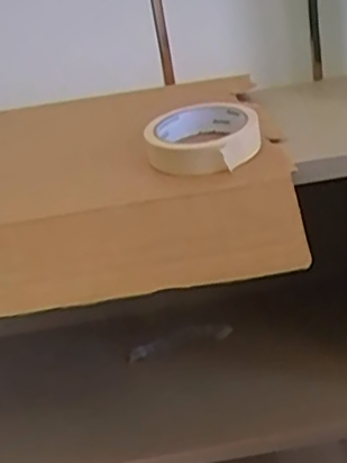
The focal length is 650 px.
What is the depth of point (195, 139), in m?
0.55
